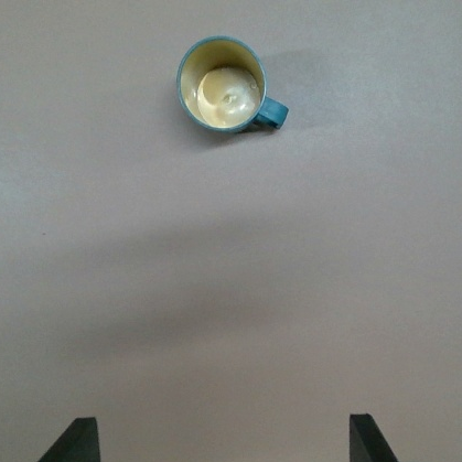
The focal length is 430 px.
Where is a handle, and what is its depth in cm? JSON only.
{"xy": [271, 115], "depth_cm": 45.1}
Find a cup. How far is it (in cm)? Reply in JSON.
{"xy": [221, 72], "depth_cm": 46.3}
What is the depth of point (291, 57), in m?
0.47
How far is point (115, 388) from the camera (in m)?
0.57
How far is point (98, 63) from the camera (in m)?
0.47
